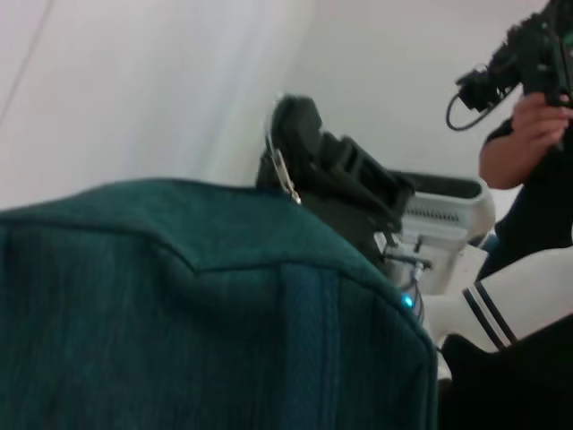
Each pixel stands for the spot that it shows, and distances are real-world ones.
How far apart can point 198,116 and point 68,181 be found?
371 mm

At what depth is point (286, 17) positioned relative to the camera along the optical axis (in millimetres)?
1294

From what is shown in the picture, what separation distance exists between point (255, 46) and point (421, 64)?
0.570 metres

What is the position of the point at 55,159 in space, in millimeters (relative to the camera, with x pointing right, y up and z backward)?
(-271, 70, -660)

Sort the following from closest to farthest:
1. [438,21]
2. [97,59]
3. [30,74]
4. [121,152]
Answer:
[30,74] < [97,59] < [121,152] < [438,21]

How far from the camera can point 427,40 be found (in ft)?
4.994

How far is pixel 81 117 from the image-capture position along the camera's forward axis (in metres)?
0.675

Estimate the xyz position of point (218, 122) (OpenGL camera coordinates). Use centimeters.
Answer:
(-13.2, 20.1, -115.3)

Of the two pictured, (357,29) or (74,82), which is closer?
(74,82)

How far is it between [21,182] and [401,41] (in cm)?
119.0

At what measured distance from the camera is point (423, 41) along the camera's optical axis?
4.996 ft

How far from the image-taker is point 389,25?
1525mm

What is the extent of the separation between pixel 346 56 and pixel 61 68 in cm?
106.6

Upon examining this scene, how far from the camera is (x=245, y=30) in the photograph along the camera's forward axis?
1.077 m

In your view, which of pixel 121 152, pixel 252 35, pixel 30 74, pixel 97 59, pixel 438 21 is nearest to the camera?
pixel 30 74

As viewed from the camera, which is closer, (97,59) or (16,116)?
(16,116)

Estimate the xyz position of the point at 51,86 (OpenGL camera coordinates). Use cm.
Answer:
(-24.9, 14.2, -59.7)

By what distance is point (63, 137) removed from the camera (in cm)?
65.8

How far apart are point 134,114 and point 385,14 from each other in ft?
3.195

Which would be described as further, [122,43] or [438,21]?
[438,21]

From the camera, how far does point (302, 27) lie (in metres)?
1.477

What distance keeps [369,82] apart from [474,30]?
0.317 m

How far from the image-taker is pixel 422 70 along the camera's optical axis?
5.012 feet
